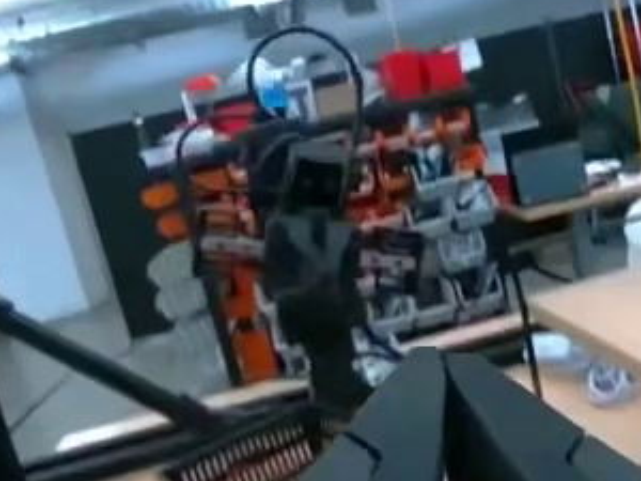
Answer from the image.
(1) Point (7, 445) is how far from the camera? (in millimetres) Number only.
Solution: 715
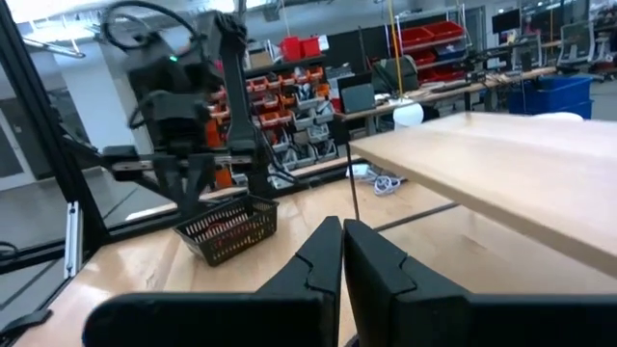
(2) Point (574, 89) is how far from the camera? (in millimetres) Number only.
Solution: 2368
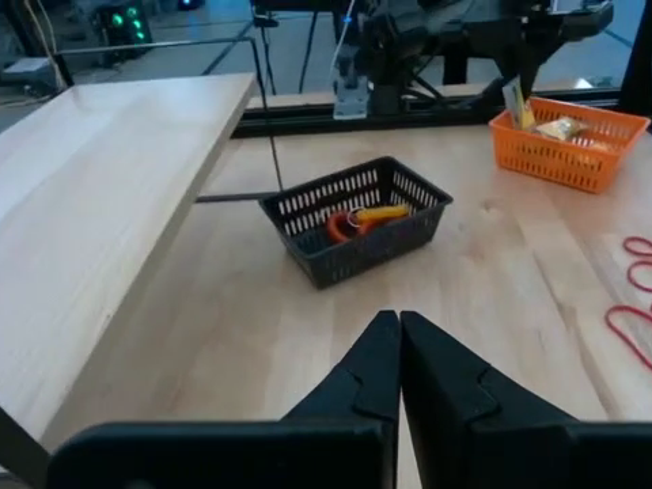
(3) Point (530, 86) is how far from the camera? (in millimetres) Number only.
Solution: 494
